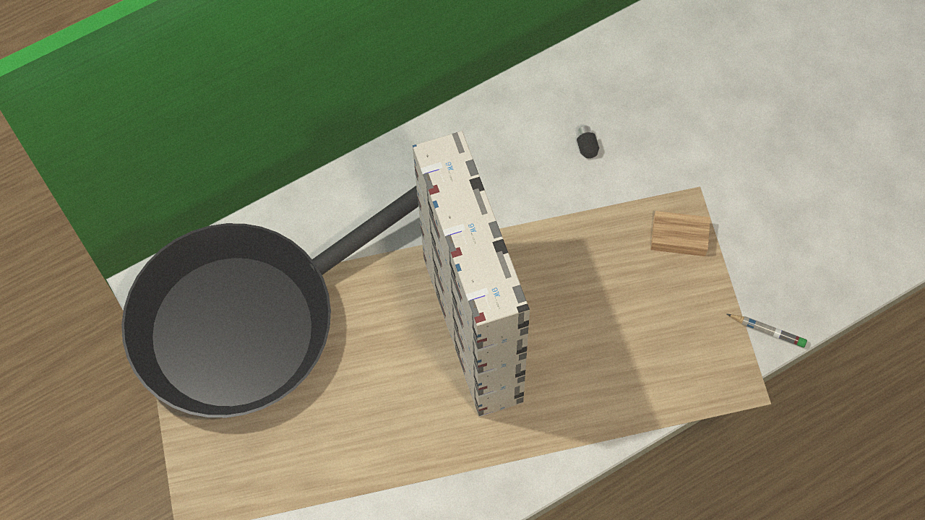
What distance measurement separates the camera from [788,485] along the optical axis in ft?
8.080

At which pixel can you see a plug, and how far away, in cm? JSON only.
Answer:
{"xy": [587, 142], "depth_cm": 176.8}

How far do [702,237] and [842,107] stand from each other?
0.267 m

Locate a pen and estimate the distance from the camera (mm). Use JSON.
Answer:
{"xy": [769, 330], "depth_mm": 1679}

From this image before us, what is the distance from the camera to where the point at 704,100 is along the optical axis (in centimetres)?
181.7

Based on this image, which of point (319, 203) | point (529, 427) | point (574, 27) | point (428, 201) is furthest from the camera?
point (574, 27)

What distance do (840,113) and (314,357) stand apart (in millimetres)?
721

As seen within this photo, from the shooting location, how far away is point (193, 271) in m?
1.728

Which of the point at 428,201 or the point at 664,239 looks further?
the point at 664,239

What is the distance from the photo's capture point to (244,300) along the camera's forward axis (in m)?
1.711

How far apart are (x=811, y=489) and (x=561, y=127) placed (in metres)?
0.978

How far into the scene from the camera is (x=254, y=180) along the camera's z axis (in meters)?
2.060

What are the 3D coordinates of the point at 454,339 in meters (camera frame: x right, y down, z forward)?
(-0.010, 0.091, 1.660)

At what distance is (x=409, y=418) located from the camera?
5.424 ft

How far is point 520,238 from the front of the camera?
1.743m

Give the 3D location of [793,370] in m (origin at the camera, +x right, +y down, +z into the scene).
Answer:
(0.583, 0.195, 2.546)

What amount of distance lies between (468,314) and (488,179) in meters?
0.377

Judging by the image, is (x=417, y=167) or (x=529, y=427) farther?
(x=529, y=427)

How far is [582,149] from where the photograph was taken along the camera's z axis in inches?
69.67
